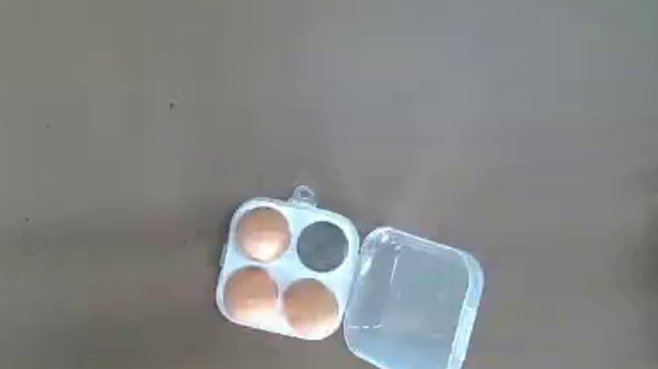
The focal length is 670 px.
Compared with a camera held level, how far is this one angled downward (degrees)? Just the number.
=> 87
